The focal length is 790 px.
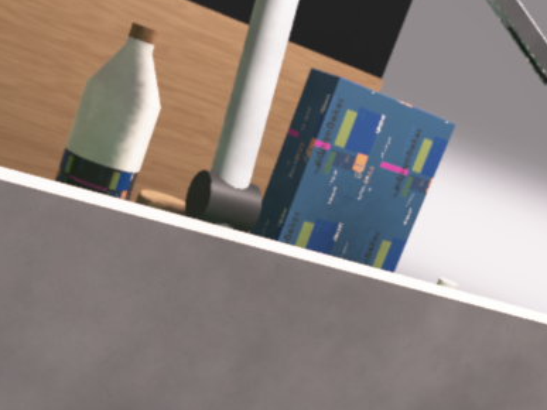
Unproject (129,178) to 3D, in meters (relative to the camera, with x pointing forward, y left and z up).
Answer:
(0.893, 0.164, 0.030)

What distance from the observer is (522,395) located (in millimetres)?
414

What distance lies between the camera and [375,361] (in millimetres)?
368

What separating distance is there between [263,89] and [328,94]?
0.080m

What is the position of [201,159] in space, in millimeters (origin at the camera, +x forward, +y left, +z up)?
(1425, 130, 83)

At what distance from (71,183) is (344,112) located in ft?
1.020

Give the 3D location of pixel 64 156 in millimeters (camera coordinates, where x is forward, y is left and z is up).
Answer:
(888, 236, 55)

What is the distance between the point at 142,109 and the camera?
0.870m

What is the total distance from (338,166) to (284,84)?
64.4 cm

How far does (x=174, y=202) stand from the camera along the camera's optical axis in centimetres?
96.6

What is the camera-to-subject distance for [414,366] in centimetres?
37.9

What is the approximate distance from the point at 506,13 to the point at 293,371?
252mm

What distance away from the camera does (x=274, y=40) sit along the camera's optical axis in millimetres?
756

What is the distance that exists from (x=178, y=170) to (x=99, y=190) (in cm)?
54.3

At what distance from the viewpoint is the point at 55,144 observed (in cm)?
131.5

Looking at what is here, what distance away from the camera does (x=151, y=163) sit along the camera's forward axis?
54.74 inches

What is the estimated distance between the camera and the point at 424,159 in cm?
90.2
